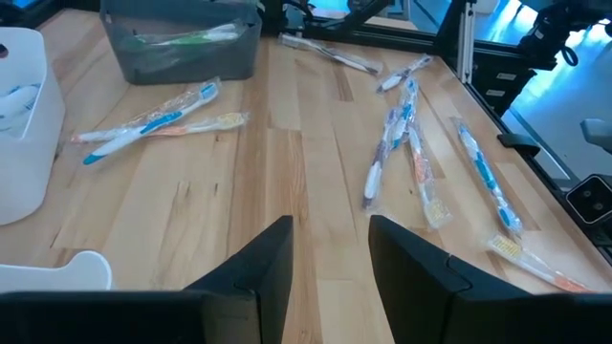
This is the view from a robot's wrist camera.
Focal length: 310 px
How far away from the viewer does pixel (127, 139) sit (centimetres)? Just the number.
31.6
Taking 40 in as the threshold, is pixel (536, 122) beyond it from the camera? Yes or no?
Yes.
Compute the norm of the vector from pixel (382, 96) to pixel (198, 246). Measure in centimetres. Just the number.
36.9
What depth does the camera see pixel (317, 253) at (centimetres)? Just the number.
27.9
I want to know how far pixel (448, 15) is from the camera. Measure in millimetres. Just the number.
607
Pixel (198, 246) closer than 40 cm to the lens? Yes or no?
Yes.
